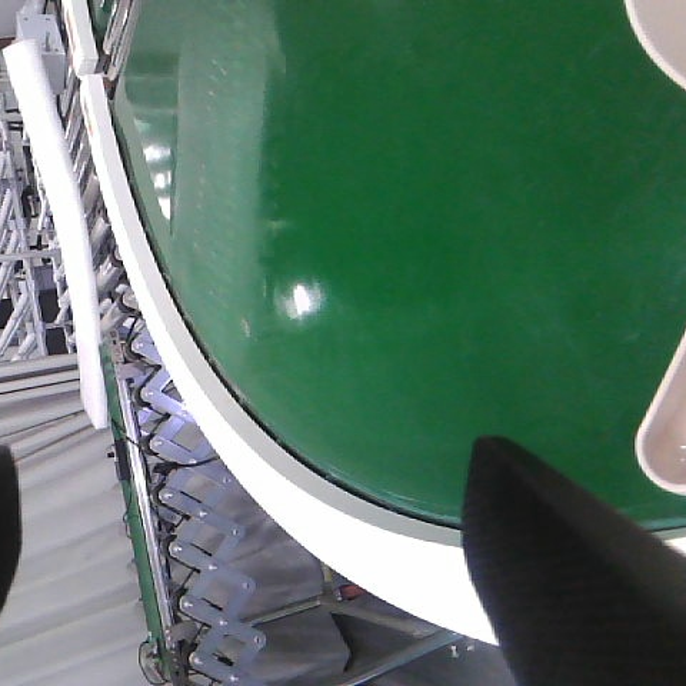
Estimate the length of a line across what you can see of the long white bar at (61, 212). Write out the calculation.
Actual span ≈ 91.6 cm
Opposite edges: (22, 38), (107, 412)
Span in pixels = √((107 - 22)² + (412 - 38)²) = 384 px
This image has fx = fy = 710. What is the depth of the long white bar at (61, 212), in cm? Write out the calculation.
Distance from the camera = focal length · actual span / span in pixels = 710 · 91.6 / 384 = 169.4 cm
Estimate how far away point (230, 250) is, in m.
0.843
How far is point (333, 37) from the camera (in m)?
0.573
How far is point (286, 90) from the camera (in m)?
0.660
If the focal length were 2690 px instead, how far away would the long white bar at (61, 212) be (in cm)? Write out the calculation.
Distance from the camera = focal length · actual span / span in pixels = 2690 · 91.6 / 384 = 641.7 cm
